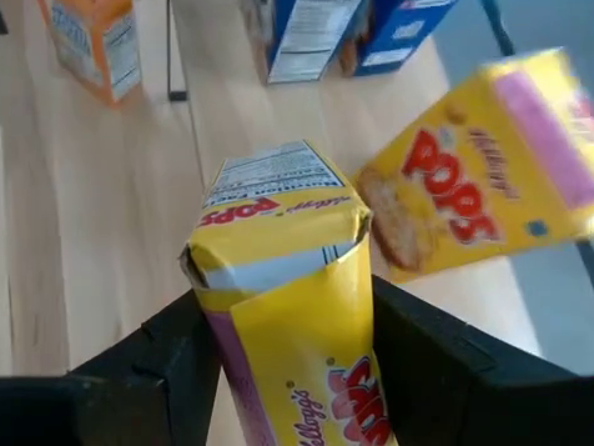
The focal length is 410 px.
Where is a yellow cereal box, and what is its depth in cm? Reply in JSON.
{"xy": [504, 178], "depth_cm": 15.9}
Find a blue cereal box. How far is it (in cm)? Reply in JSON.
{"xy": [296, 25], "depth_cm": 21.8}
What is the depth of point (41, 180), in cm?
37.0
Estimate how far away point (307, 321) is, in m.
0.076
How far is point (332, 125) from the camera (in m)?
0.274
